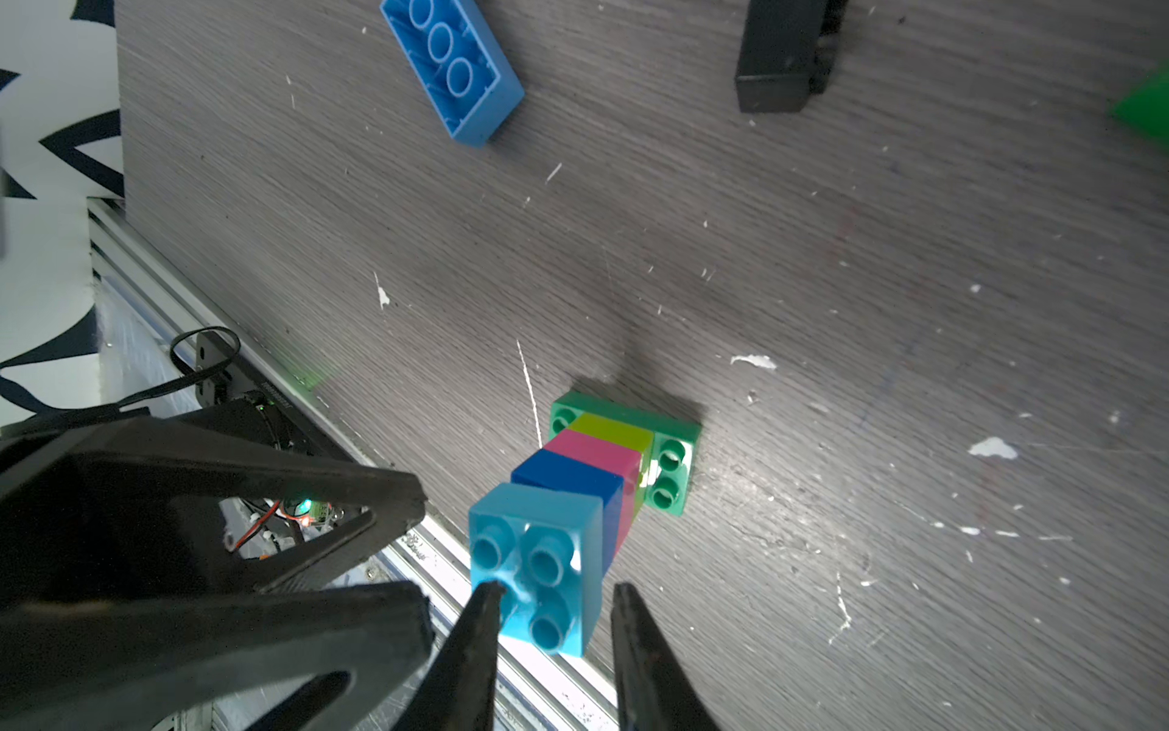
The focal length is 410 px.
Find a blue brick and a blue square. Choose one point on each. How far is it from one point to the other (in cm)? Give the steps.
Blue brick: at (464, 72), depth ≈ 17.0 cm
Blue square: at (550, 470), depth ≈ 13.1 cm
Difference in the image plane ≈ 15.0 cm
Depth difference = 17.0 - 13.1 = 3.9 cm
Total distance = √(difference in the image plane² + depth difference²) = √(15.0² + 3.9²) = 15.5 cm
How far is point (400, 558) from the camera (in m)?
0.29
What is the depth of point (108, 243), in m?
0.40
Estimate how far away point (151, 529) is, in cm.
11.1
